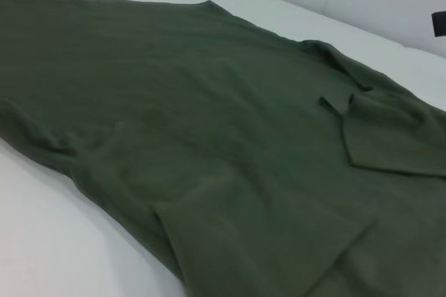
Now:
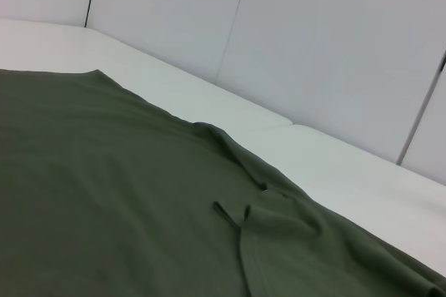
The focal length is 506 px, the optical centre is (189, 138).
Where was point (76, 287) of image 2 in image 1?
[201, 139]
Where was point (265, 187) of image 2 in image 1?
[370, 89]
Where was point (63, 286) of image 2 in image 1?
[192, 138]
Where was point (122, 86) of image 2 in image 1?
[233, 14]
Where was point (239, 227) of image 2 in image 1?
[343, 116]
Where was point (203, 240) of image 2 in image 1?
[309, 121]
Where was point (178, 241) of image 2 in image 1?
[286, 121]
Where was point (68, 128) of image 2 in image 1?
[187, 42]
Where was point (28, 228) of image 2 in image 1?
[161, 103]
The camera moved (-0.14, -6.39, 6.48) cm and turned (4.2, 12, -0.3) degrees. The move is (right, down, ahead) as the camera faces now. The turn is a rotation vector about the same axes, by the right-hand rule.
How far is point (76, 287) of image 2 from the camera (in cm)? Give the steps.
Match in image 1: (201, 139)
Lens distortion: small
With the camera's turn undone = (201, 139) rotated by (-4.2, -12, 0.3) degrees = (94, 176)
Disparity in y = 176 - 287 = -111 px
Pixels from centre = 176 - 138 = 38 px
Depth = (focal length * move down - pixels from centre * move ahead) / disparity = (506 * (-6.39) - 38 * 6.48) / (-111) = (-3233.34 - 246.24) / (-111) = -3479.58 / (-111) = 31.3 cm
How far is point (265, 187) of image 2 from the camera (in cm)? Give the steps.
Match in image 1: (370, 89)
Lens distortion: small
With the camera's turn undone = (370, 89) rotated by (-4.2, -12, 0.3) degrees = (257, 129)
Disparity in y = 129 - 187 = -58 px
Pixels from centre = 129 - 138 = -9 px
Depth = (focal length * move down - pixels from centre * move ahead) / disparity = (506 * (-6.39) - (-9) * 6.48) / (-58) = (-3233.34 - (-58.32)) / (-58) = -3175.02 / (-58) = 54.7 cm
